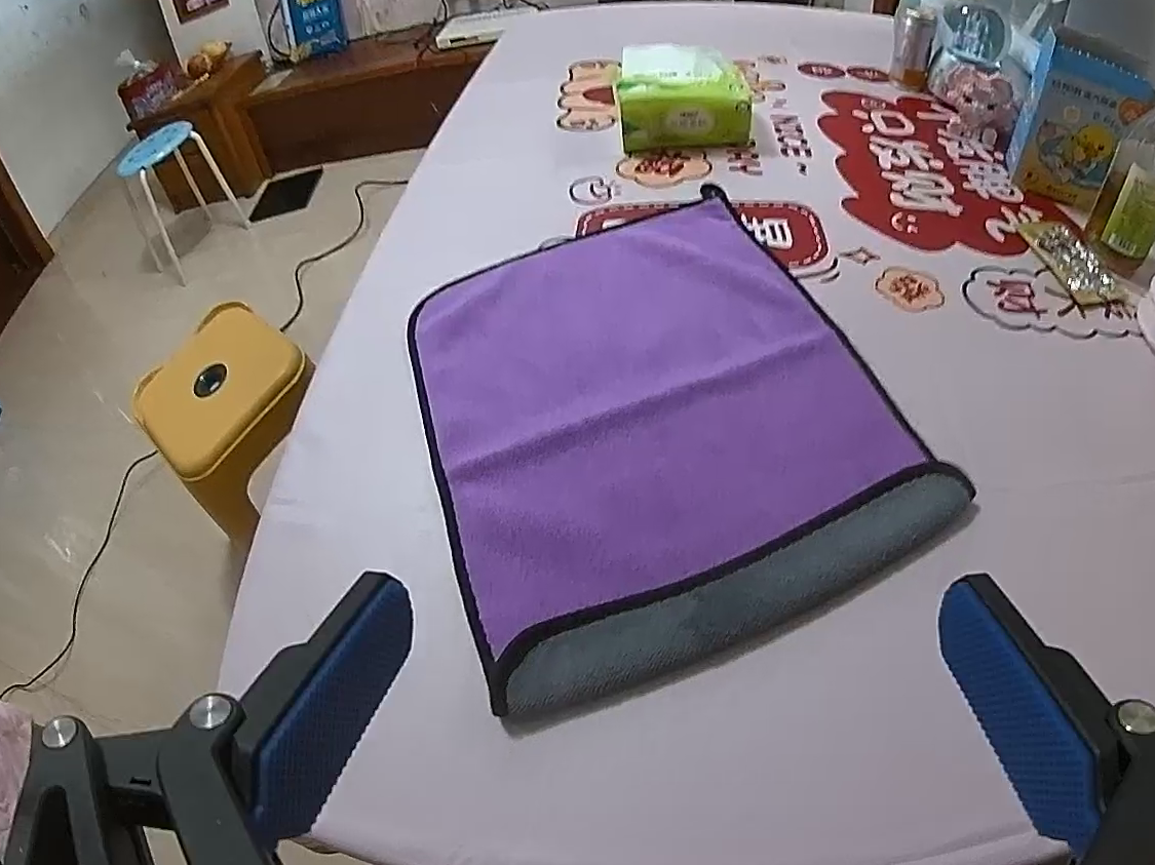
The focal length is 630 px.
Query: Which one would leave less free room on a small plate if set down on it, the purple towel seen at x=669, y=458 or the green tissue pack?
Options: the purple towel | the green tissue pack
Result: the purple towel
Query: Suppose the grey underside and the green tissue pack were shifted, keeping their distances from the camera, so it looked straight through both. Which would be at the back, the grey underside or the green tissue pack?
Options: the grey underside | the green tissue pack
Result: the green tissue pack
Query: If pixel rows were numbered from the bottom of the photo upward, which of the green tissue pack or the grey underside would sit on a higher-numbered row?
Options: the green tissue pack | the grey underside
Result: the green tissue pack
